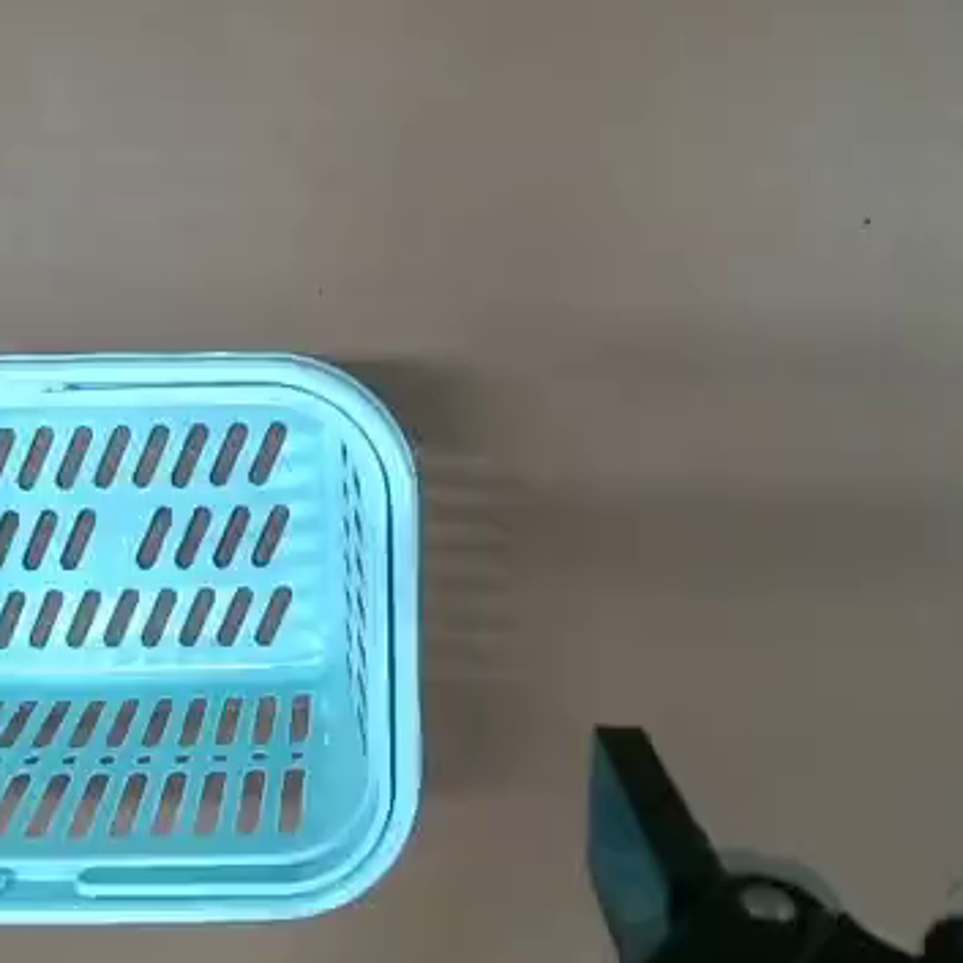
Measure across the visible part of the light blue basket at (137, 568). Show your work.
True span ≈ 23.7 cm
Opposite edges: (13, 358), (20, 920)
Span in pixels = √((20 - 13)² + (920 - 358)²) = 562 px
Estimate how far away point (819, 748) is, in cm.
61.1
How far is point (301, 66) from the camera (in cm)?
56.7
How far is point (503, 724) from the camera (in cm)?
61.3
